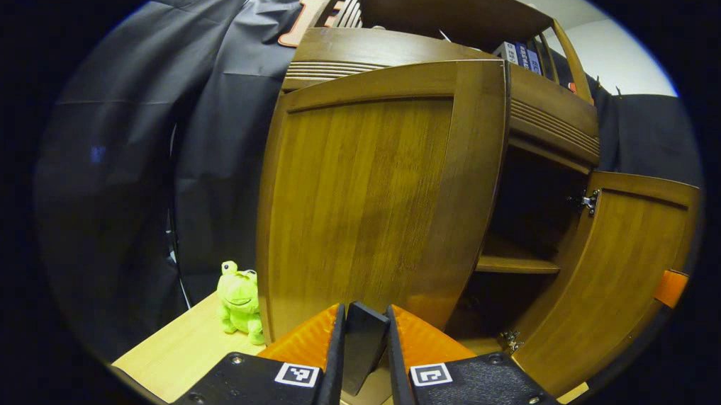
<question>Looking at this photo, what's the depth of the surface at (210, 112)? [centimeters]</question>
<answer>~49.1 cm</answer>
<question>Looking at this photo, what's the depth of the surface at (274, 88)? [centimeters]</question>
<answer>~55.7 cm</answer>
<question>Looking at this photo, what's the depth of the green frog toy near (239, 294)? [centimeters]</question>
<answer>~40.4 cm</answer>
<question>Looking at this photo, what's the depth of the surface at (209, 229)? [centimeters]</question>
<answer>~57.9 cm</answer>
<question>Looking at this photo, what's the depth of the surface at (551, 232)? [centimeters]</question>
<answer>~33.4 cm</answer>
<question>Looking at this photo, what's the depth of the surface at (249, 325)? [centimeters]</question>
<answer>~40.4 cm</answer>
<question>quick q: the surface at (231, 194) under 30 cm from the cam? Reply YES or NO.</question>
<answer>NO</answer>
